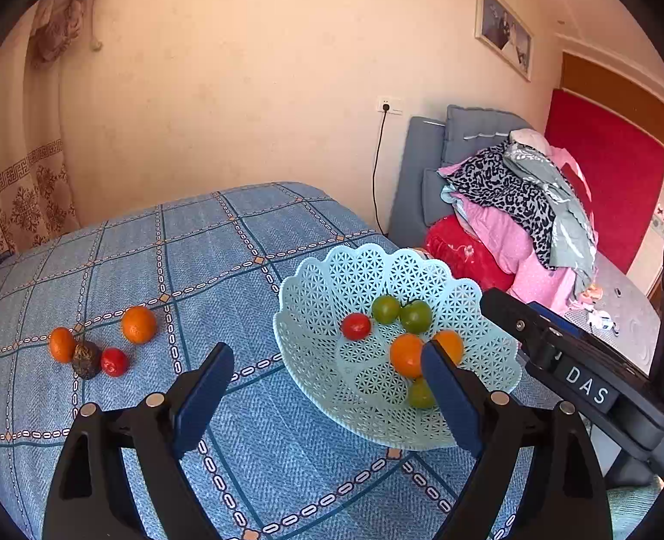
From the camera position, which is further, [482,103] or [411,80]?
[482,103]

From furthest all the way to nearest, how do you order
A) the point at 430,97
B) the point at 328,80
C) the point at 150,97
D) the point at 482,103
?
the point at 482,103, the point at 430,97, the point at 328,80, the point at 150,97

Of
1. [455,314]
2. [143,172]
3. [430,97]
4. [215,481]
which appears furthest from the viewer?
[430,97]

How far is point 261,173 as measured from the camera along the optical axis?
111.1cm

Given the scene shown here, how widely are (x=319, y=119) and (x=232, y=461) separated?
4.120ft

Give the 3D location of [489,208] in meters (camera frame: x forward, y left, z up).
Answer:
(1.112, -0.771, 0.303)

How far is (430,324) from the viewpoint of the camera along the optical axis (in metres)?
0.251

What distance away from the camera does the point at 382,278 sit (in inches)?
11.41

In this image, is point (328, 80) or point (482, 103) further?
point (482, 103)

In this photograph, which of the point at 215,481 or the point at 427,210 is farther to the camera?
the point at 427,210

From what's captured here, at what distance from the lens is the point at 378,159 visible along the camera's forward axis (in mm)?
1379

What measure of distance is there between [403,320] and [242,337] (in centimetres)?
15.8

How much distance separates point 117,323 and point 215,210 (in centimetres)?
26.7

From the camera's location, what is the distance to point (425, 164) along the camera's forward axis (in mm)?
1375

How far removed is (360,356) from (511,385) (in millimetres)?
136

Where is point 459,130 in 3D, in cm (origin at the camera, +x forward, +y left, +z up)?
(120.4, -71.5, 77.8)

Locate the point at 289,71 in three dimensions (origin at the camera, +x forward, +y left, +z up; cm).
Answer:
(87.9, 17.4, 83.6)

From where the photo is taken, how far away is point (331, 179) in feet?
4.311

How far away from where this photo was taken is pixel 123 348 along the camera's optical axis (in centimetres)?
20.2

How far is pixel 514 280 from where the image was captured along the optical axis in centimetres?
103.0

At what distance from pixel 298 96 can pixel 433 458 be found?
123.6cm

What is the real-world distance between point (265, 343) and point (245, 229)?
200 millimetres

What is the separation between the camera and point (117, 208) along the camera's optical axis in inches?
32.55
